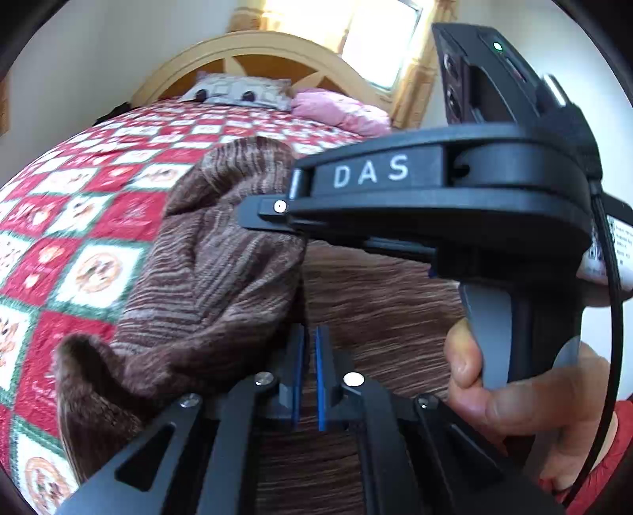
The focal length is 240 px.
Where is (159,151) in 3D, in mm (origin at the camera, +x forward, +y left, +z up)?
(346, 279, 220)

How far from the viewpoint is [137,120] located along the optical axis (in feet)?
1.773

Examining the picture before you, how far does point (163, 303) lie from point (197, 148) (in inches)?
15.92

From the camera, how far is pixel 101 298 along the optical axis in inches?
5.34

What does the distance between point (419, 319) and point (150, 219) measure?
282 millimetres

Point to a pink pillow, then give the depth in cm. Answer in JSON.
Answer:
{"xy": [340, 111], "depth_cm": 106.3}

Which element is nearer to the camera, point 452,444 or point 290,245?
point 452,444

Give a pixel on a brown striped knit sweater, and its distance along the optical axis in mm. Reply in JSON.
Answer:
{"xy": [222, 285], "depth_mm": 109}

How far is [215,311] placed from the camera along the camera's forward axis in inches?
4.13

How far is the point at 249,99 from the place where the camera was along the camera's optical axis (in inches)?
39.58

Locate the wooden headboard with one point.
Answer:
(253,52)

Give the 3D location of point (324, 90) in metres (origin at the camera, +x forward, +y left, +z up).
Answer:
(1.189, -0.088, 1.101)

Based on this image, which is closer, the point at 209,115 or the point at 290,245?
the point at 290,245

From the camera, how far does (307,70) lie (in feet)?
3.772

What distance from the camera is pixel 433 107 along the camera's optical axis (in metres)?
1.358

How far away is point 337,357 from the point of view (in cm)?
9.1

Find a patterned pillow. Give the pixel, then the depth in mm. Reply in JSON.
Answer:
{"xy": [237, 89], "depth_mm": 976}

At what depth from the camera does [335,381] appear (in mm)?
75

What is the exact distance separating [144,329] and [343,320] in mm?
133

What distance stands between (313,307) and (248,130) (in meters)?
0.622

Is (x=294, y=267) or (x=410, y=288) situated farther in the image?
(x=410, y=288)
